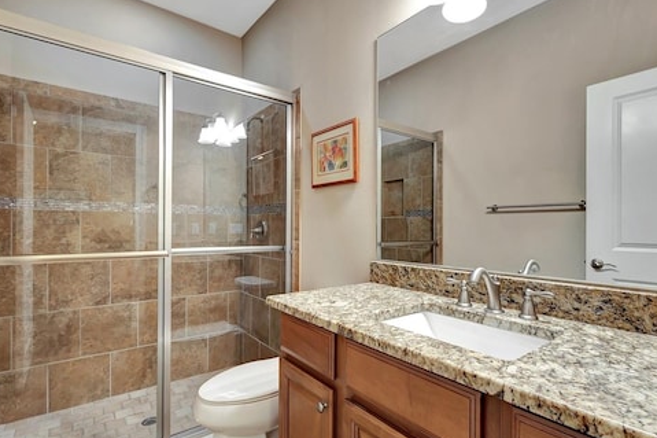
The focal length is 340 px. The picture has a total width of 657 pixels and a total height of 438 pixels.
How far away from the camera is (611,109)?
3.14 ft

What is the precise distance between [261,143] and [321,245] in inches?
35.0

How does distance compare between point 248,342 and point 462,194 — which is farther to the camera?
point 248,342

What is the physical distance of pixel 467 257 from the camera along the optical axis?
1.31 metres

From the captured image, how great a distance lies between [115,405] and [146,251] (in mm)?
1085

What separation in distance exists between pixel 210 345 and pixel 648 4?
107 inches

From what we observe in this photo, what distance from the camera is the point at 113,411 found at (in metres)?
2.15

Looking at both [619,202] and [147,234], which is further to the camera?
[147,234]

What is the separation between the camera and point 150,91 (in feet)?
6.64

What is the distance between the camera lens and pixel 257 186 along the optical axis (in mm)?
2407

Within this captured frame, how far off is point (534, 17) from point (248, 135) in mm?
1800

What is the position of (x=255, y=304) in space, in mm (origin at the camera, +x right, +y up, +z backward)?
(-510, -610, -2467)

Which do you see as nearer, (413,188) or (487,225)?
(487,225)

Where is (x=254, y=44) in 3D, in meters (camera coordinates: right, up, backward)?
(-0.58, 1.38, -2.76)

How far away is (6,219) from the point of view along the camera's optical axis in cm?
183

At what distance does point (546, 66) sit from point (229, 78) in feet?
5.57

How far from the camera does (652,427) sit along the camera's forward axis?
46 cm

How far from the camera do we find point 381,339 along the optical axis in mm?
857

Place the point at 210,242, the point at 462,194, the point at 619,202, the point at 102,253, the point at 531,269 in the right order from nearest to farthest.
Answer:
the point at 619,202
the point at 531,269
the point at 462,194
the point at 102,253
the point at 210,242

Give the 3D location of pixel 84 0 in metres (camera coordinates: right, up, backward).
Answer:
(-1.57, 1.41, -2.31)

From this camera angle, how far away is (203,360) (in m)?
2.37

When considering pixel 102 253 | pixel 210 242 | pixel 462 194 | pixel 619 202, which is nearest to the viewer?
pixel 619 202

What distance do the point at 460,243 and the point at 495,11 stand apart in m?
0.86
